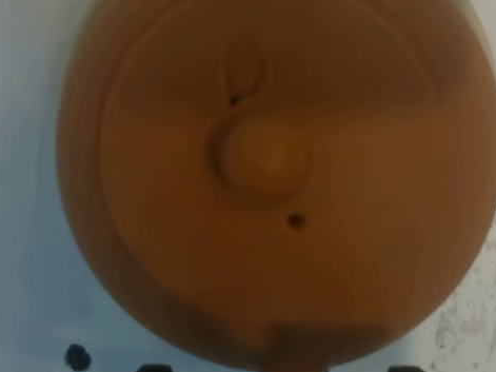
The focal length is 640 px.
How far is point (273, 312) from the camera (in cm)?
11.1
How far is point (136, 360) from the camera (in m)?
0.18
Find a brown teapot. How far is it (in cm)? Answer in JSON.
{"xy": [279, 164], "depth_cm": 10.1}
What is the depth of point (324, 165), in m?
0.10
